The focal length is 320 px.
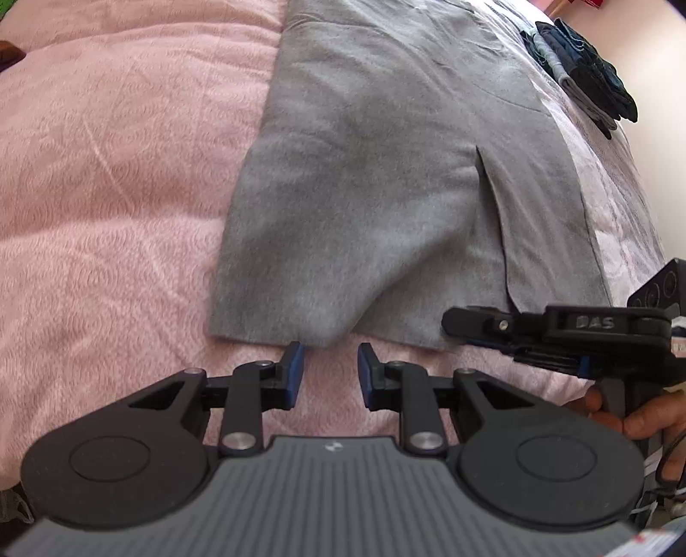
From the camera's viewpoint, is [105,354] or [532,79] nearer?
[105,354]

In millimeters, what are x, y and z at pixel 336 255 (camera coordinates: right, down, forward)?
(3, -11, 187)

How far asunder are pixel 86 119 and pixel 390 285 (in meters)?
0.256

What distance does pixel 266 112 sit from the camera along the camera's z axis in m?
0.227

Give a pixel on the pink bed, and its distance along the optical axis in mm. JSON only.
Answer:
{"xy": [107, 193], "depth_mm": 169}

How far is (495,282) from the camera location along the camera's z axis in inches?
9.41

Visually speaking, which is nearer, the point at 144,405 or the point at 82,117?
the point at 144,405

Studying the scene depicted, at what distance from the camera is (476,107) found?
12.69 inches

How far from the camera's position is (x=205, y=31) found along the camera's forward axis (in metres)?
0.258

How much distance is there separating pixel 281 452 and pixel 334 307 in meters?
0.123

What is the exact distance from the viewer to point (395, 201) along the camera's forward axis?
0.222 metres

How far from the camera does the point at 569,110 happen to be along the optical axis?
0.512 m

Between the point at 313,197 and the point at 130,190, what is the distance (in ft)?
0.402

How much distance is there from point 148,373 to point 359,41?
35.7cm

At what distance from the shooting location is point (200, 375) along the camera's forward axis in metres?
0.091

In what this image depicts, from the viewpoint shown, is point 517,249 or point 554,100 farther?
point 554,100

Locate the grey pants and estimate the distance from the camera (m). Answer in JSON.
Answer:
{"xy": [386, 193], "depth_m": 0.221}

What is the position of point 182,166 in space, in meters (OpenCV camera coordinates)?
(-0.100, -0.072, 0.190)

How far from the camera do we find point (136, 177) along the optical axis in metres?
0.176
